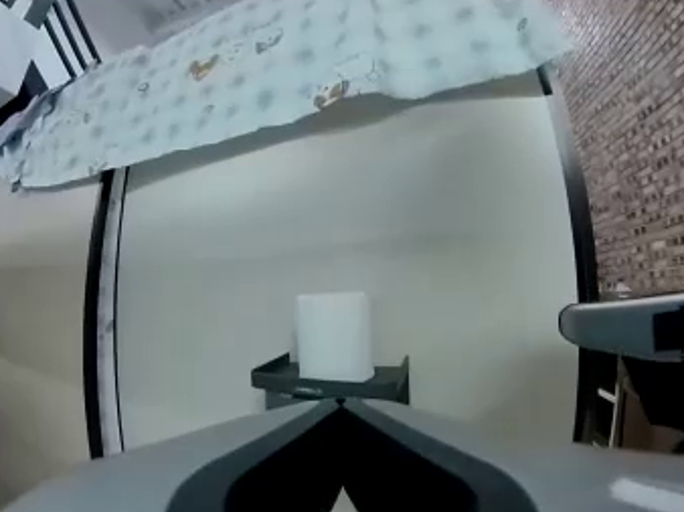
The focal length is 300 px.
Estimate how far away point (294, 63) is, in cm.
48.5
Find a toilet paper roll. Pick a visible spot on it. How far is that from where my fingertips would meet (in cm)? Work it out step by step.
Where the fingertips would meet: pixel (355, 397), depth ≈ 11.0 cm
Toilet paper roll: pixel (334, 322), depth ≈ 33.9 cm
Ahead = object depth − fingertip depth = 33.9 − 11.0 = 22.9 cm
Right of the fingertips ≈ -0.7 cm
Down from the fingertips ≈ 2.1 cm
Total distance = √(ahead² + right² + down²) = √(22.9² + (-0.7)² + 2.1²) = 23.0 cm
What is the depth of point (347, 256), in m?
0.434
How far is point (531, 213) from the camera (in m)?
0.350
